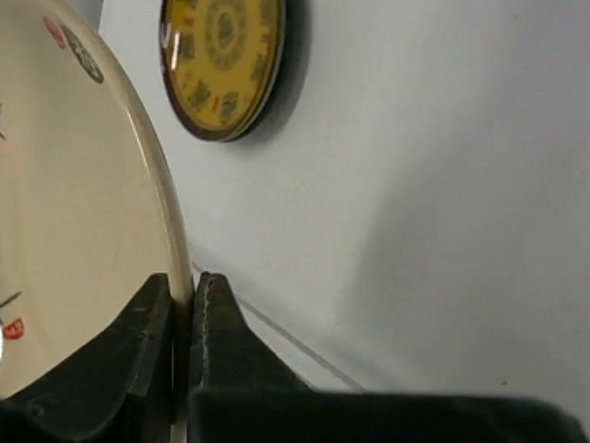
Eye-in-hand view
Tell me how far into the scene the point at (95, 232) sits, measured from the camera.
approximately 17.3 centimeters
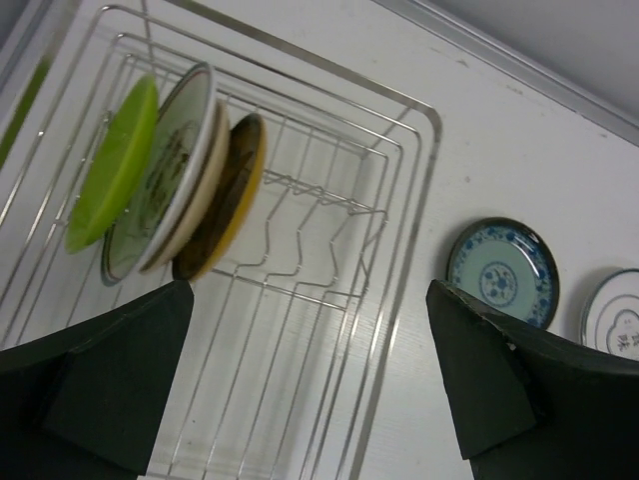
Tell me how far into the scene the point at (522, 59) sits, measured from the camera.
approximately 53.0 centimeters
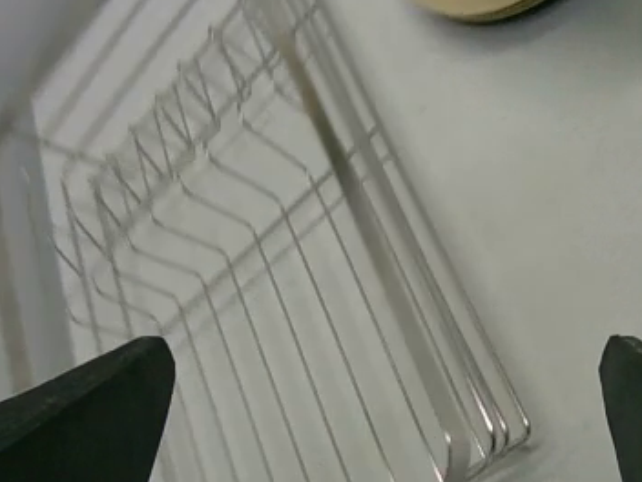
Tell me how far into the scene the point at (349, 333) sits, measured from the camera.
approximately 43.7 centimeters
